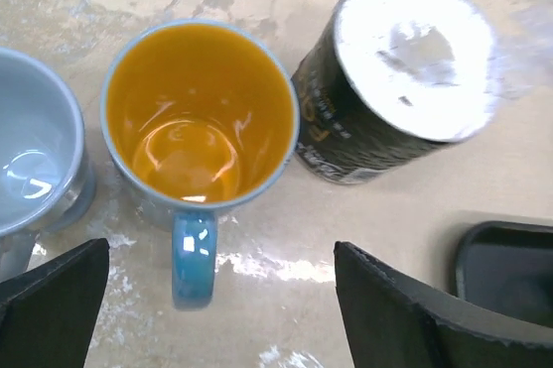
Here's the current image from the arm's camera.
### Suppose the image is cut down the middle and the two halves trade places. Would the mug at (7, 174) then sit in the left-hand half?
No

### If I tell someone standing where the camera is to look left of the deeper blue handle to find the mug, is that correct advice?
Yes

### After mirroring the image left-to-right, which would appear higher, the mug or the deeper blue handle?
The mug

### Suppose you tipped the photo onto its side so its top edge faced right. Which of the mug or the deeper blue handle would sit nearer the right edge?
The mug

